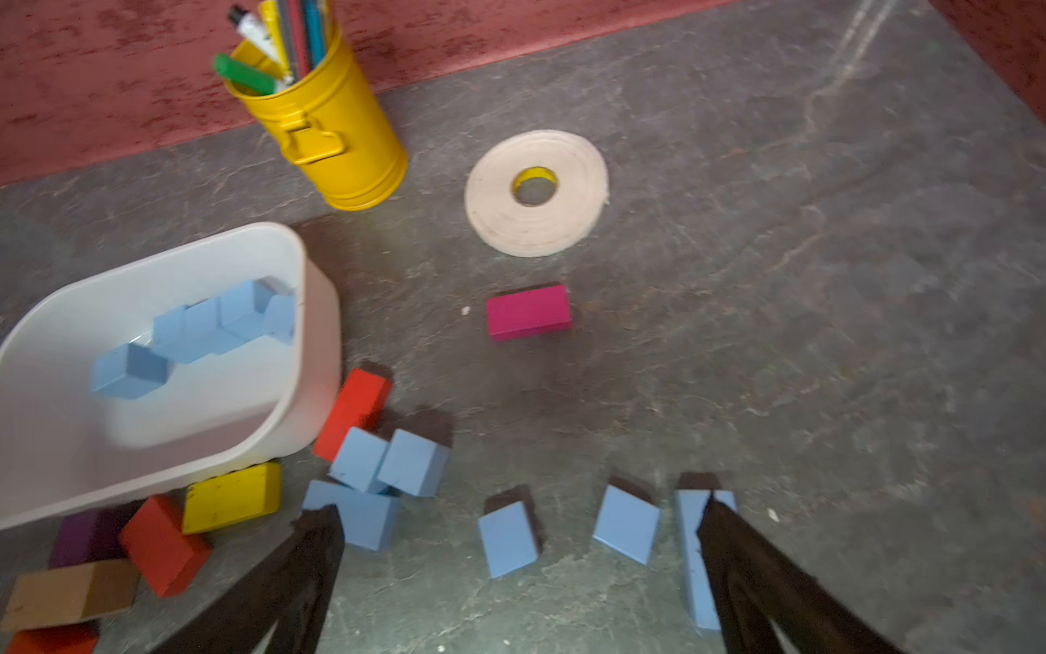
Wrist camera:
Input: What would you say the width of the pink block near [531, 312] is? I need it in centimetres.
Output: The pink block near [531, 312]: about 3.1 cm.
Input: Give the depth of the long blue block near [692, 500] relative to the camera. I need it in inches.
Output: Looks like 8.1 in.
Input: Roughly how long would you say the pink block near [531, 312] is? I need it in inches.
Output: close to 2.3 in
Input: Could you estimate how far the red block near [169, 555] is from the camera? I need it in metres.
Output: Approximately 0.243 m.
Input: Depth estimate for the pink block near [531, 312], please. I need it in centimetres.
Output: Somewhere near 26.7 cm.
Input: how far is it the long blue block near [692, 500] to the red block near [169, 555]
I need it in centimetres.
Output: Around 33.5 cm, point to point.
